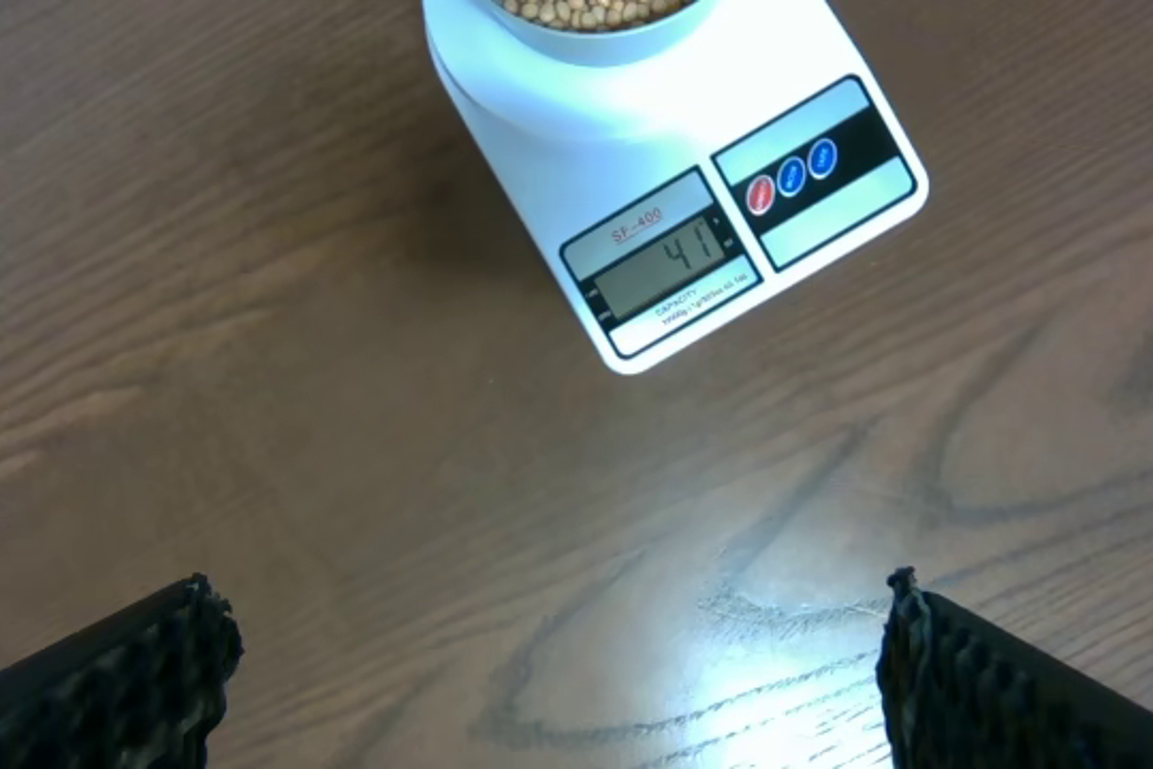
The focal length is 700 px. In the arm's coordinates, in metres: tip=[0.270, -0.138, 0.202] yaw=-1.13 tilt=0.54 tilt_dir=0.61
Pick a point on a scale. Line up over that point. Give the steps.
Scale: at (675, 150)
Where the gripper would land: (606, 499)
Offset right in the picture ≈ 0.029 m
Offset up in the picture ≈ 0.142 m
Picture right, in the arm's axes = (cos(yaw), sin(yaw)) = (cos(-1.13), sin(-1.13)) = (0.427, -0.904)
Picture up, in the arm's axes = (-sin(yaw), cos(yaw)) = (0.904, 0.427)
Move = offset right · picture right + offset up · picture up = 0.029 · (0.427, -0.904) + 0.142 · (0.904, 0.427) = (0.141, 0.034) m
Target = tip + move = (0.270, -0.138) + (0.141, 0.034) = (0.411, -0.104) m
Length of the move = √(0.141² + 0.034²) = 0.145 m
Lined up already (within 0.02 m)? 0.145 ≥ 0.02, so no
